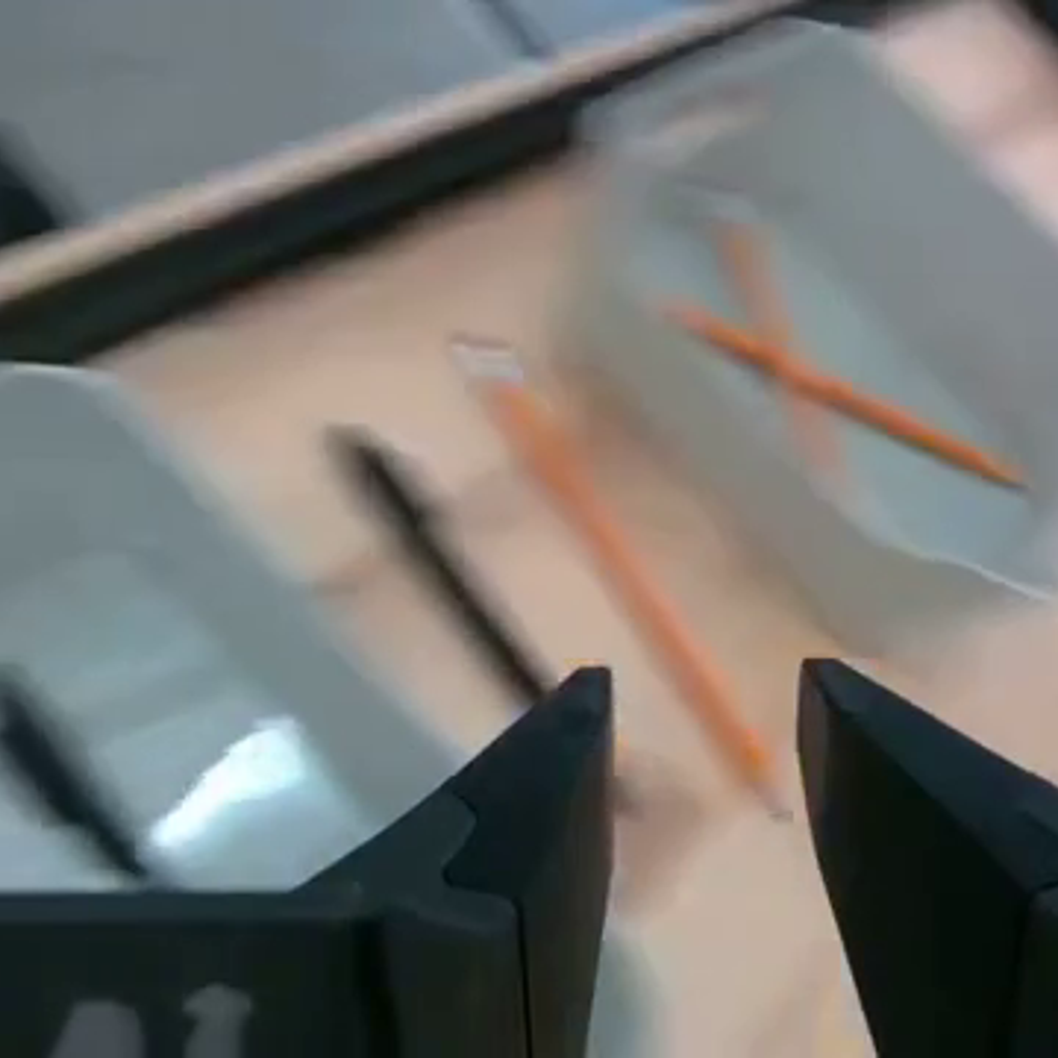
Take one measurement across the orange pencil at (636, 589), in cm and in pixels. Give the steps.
Physical span ≈ 18.7 cm
Opposite edges: (471, 339), (783, 810)
Span in the image = √((783 − 471)² + (810 − 339)²) = 565 px
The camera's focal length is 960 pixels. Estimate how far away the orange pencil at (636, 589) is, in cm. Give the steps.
Depth = focal length × physical span ÷ span in the image = 960 × 18.7 ÷ 565 = 31.8 cm
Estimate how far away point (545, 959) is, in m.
0.064
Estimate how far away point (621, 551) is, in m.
0.312
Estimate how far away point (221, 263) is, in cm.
29.7
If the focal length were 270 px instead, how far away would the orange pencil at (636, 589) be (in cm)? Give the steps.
Depth = focal length × physical span ÷ span in the image = 270 × 18.7 ÷ 565 = 8.9 cm
